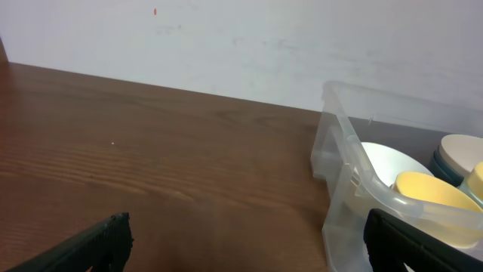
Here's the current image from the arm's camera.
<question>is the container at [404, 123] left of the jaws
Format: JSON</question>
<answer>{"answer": false}</answer>
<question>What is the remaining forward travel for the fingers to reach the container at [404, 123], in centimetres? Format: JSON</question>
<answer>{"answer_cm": 31.4}</answer>
